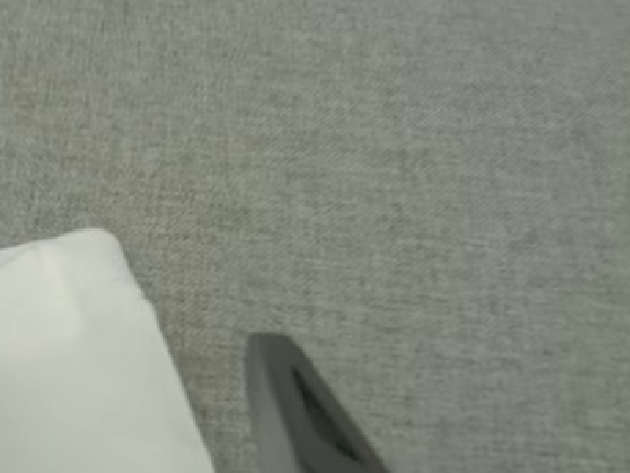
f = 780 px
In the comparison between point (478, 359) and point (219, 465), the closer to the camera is point (219, 465).
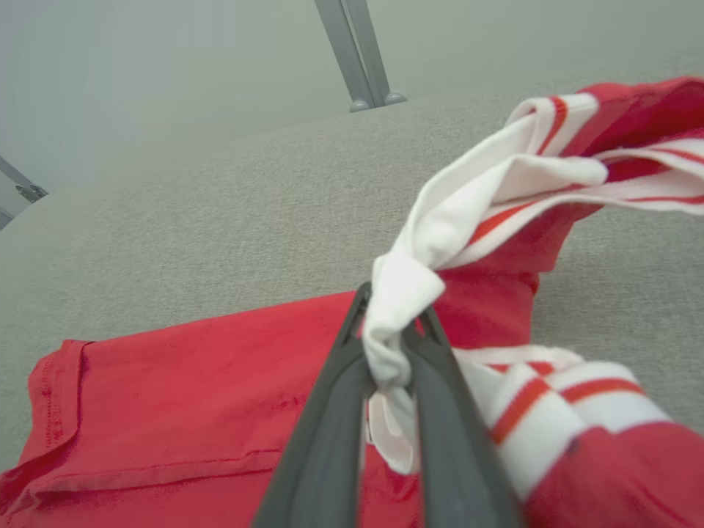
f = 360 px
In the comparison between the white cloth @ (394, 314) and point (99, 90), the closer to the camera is the white cloth @ (394, 314).
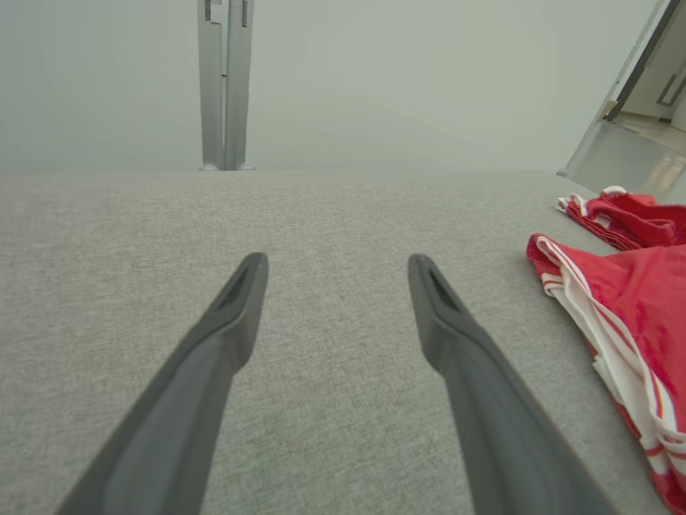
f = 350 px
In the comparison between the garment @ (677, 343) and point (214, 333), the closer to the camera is point (214, 333).
